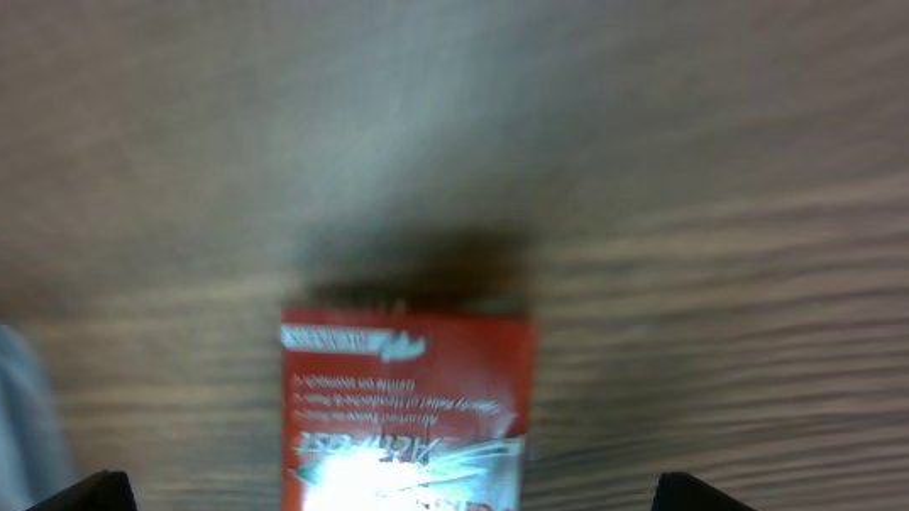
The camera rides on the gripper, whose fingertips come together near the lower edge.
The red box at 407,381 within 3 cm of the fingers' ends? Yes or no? No
